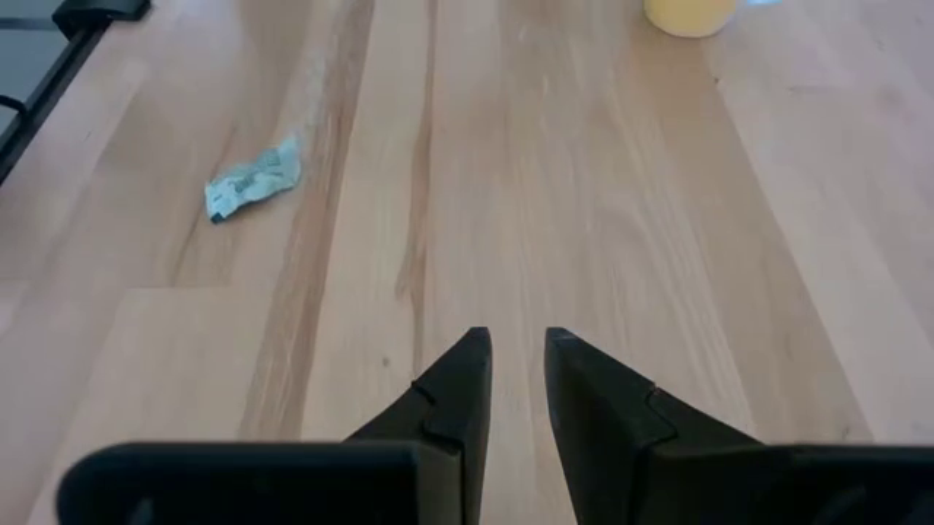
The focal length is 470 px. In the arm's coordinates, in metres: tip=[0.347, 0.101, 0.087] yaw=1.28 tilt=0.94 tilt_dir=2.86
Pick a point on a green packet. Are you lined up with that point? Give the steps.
Green packet: pixel (254, 181)
Spot straight below the gripper: (499, 443)
Gap right in the image ≈ -0.125 m
Gap up in the image ≈ 0.127 m
Image right, in the arm's axes = (cos(yaw), sin(yaw)) = (cos(1.28), sin(1.28)) = (0.287, 0.958)
Image up, in the arm's axes = (-sin(yaw), cos(yaw)) = (-0.958, 0.287)
Move = gap right × image right + gap up × image up = -0.125 × (0.287, 0.958) + 0.127 × (-0.958, 0.287) = (-0.158, -0.083) m
New position = tip + move = (0.347, 0.101) + (-0.158, -0.083) = (0.189, 0.018) m
Length of the move = √((-0.158)² + (-0.083)²) = 0.178 m
Lined up (within 0.02 m)? 0.178 ≥ 0.02, so no
